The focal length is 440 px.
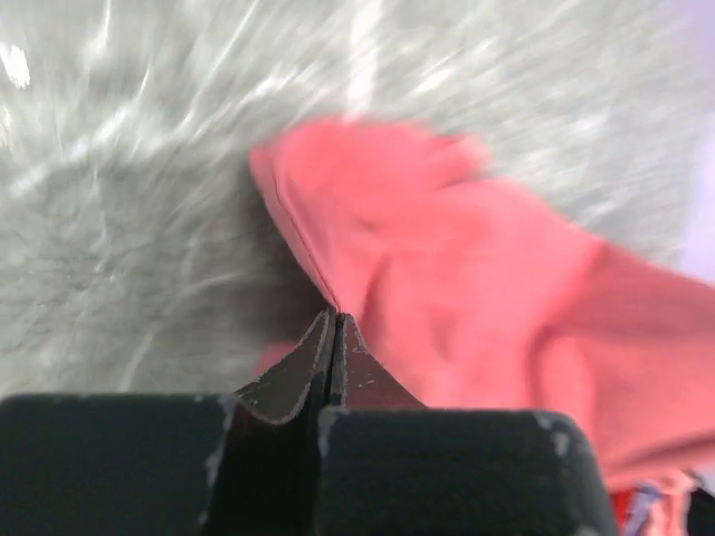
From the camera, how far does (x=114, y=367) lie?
0.604 feet

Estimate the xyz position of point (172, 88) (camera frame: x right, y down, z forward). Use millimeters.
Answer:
(-75, -75, 178)

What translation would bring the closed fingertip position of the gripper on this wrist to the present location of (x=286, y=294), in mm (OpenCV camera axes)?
(-31, -5, 81)

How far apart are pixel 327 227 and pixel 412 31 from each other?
129 millimetres

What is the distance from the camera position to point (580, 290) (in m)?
0.30

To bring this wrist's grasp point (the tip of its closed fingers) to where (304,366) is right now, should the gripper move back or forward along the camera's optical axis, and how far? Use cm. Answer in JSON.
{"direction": "back", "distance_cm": 5.4}

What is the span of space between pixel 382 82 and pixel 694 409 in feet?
0.84

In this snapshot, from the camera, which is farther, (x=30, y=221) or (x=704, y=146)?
(x=704, y=146)

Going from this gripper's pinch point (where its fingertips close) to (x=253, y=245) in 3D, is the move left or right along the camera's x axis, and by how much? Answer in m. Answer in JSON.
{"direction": "left", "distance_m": 0.044}

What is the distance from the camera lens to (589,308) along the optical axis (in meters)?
0.30

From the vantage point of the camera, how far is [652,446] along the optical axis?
25.0cm

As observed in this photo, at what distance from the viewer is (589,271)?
307 mm

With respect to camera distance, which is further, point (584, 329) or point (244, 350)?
point (584, 329)

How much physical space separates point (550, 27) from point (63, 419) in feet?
1.31

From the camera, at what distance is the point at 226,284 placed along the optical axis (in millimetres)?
208

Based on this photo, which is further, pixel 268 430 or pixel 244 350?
pixel 244 350

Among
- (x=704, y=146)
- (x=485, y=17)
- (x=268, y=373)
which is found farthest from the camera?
(x=704, y=146)

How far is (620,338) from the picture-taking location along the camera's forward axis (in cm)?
27.9

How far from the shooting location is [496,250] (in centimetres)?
27.9

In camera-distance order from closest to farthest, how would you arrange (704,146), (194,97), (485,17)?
(194,97) < (485,17) < (704,146)

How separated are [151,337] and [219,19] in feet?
0.46

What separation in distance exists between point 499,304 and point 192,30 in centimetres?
22.8

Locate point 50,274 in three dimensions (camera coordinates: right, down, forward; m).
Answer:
(-0.116, 0.001, 0.164)

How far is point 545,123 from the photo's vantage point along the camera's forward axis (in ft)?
1.16

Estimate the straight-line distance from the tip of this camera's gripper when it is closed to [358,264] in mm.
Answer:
88

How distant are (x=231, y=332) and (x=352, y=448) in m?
0.19

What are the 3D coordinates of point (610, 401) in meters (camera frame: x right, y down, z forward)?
(0.158, 0.081, 0.269)
